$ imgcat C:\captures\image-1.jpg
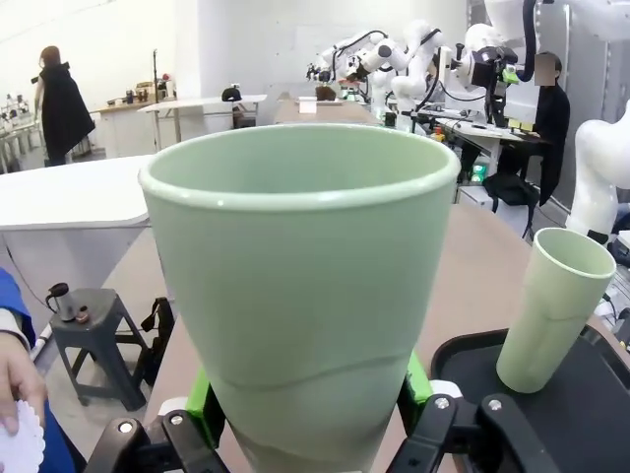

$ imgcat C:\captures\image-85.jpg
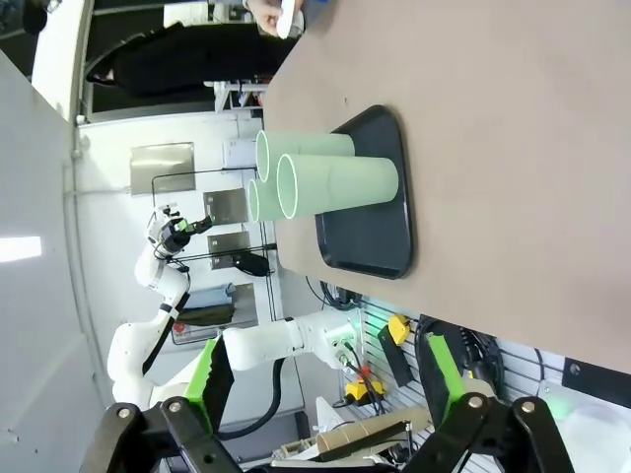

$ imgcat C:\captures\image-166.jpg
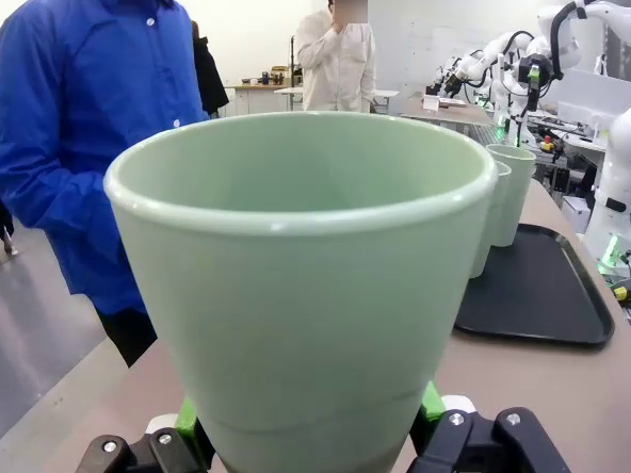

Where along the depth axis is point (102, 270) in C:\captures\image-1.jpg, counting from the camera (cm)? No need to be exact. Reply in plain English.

The image puts point (102, 270) in C:\captures\image-1.jpg at a depth of 216 centimeters.

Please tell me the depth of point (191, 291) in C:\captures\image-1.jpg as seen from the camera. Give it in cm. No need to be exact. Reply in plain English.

The z-distance from the camera to point (191, 291) in C:\captures\image-1.jpg is 7 centimeters.

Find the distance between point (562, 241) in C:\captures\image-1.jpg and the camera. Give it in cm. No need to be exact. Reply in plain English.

Measured from the camera, point (562, 241) in C:\captures\image-1.jpg is 29 centimeters away.

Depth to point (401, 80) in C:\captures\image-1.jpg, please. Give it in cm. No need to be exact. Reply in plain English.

Measured from the camera, point (401, 80) in C:\captures\image-1.jpg is 177 centimeters away.

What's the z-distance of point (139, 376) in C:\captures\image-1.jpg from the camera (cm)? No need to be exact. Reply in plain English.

Along the camera's viewing axis, point (139, 376) in C:\captures\image-1.jpg is 130 centimeters out.

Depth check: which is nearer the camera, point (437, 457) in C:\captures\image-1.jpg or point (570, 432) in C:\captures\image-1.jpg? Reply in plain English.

From the camera's viewpoint, the closer of point (437, 457) in C:\captures\image-1.jpg and point (570, 432) in C:\captures\image-1.jpg is point (437, 457) in C:\captures\image-1.jpg.

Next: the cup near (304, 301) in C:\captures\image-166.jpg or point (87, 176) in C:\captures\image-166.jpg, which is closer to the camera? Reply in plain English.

From the camera's viewpoint, the closer of the cup near (304, 301) in C:\captures\image-166.jpg and point (87, 176) in C:\captures\image-166.jpg is the cup near (304, 301) in C:\captures\image-166.jpg.

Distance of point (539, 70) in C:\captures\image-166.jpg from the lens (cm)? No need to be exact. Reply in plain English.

The scene depth at point (539, 70) in C:\captures\image-166.jpg is 77 centimeters.

